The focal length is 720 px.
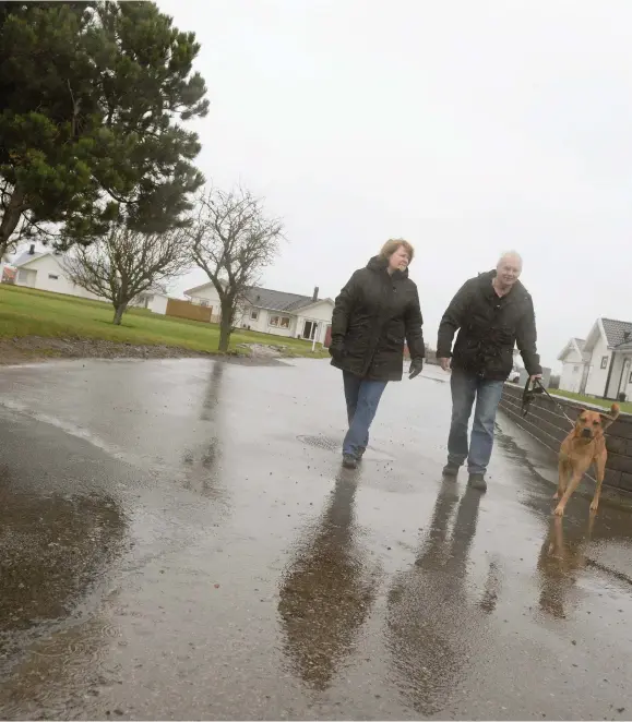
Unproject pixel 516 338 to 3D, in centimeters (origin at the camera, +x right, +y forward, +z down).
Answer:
(200, 721, -22)

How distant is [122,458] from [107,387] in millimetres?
4940

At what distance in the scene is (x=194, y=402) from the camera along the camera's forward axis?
1033 centimetres

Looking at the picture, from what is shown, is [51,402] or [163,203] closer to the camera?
[51,402]

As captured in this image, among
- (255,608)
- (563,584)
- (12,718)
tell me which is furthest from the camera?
(563,584)

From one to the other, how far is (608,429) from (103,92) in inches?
582

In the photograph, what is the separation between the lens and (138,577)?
3232mm

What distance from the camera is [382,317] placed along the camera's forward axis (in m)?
7.01

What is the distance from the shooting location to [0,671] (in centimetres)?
229

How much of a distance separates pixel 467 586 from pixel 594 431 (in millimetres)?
3187

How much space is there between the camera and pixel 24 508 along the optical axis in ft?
13.0

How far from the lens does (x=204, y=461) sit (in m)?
6.12

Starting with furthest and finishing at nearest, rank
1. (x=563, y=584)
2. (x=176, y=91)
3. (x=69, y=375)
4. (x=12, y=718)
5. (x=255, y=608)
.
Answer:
1. (x=176, y=91)
2. (x=69, y=375)
3. (x=563, y=584)
4. (x=255, y=608)
5. (x=12, y=718)

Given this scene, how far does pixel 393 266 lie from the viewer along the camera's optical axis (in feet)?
22.9

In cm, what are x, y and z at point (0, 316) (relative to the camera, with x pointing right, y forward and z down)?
(-839, 1925, -118)

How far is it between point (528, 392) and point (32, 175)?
38.6 feet

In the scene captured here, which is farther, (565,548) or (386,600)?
(565,548)

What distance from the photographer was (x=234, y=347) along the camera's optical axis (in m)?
32.9

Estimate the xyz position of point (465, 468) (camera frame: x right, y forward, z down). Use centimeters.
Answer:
(170, 821, 122)

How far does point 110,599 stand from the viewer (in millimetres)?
2951

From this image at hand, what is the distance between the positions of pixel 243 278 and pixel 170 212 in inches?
352

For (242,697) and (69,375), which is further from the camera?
(69,375)

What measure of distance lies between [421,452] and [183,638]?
6625 millimetres
